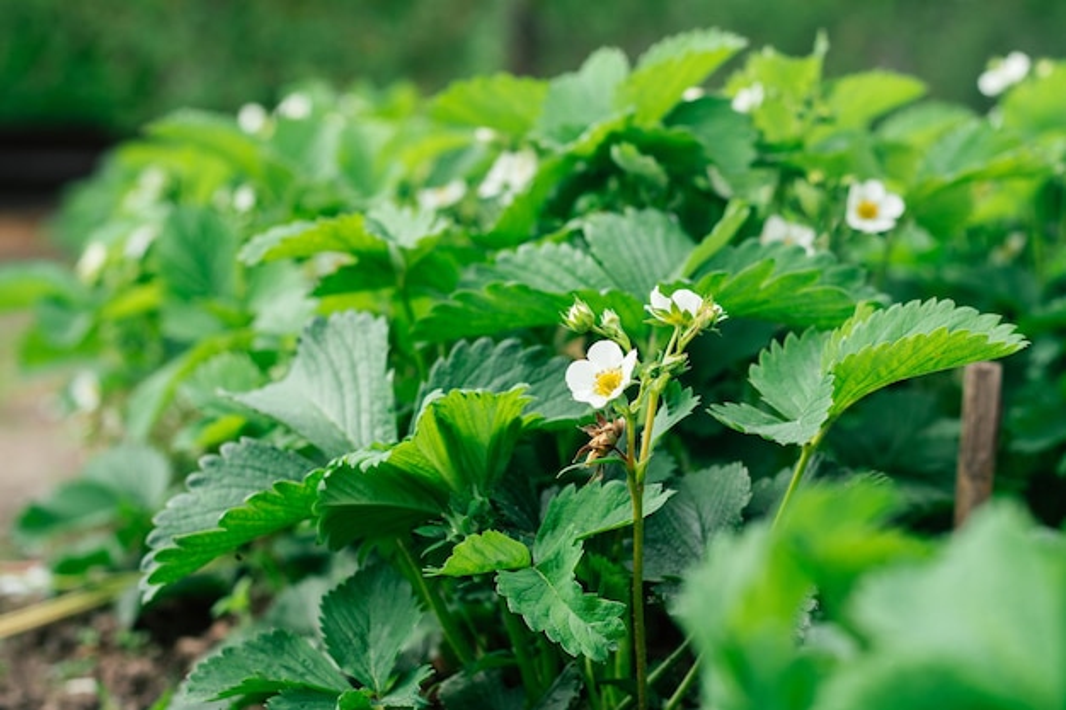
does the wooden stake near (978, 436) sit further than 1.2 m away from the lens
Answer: nope
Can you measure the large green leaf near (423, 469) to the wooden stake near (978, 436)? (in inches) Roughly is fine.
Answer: 13 in
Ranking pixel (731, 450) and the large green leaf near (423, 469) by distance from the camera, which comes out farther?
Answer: pixel (731, 450)
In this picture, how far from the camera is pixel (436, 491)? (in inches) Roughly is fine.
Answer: 31 in
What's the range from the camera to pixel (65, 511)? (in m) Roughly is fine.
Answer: 1.23 m
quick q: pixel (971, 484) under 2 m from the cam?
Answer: yep
